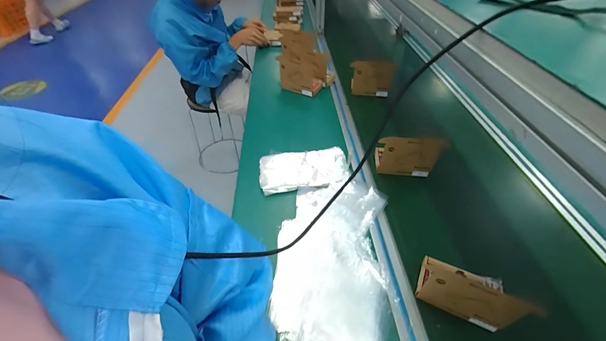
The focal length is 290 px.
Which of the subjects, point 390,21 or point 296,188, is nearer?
point 296,188

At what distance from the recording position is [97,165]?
0.605ft

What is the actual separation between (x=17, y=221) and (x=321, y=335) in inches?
17.63

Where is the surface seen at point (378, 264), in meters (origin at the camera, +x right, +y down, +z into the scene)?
(0.145, 0.180, 0.553)

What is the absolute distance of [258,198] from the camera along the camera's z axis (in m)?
0.69

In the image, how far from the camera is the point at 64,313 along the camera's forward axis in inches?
5.95

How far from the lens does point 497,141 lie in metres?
0.87

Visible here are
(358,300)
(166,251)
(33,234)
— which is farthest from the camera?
(358,300)

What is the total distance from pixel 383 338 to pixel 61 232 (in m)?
0.47

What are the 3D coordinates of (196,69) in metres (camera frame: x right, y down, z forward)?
(-0.468, -0.444, 1.273)

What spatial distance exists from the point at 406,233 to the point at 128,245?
0.66 m

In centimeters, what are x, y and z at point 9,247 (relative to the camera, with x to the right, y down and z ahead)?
(-12.9, 3.4, 12.7)

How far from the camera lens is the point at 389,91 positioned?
1.02m

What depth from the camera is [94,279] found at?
15.8cm

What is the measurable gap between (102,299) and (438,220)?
0.72 metres

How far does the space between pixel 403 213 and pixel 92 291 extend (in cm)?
68.2

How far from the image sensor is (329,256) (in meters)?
0.56

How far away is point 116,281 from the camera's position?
162 millimetres

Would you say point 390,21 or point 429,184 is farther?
point 390,21

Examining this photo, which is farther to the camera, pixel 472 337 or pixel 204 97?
pixel 204 97

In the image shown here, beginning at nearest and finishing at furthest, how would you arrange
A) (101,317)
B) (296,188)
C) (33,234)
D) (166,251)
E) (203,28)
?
(33,234) → (101,317) → (166,251) → (296,188) → (203,28)

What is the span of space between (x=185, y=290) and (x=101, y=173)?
5.10 inches

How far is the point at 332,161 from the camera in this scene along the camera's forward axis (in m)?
0.75
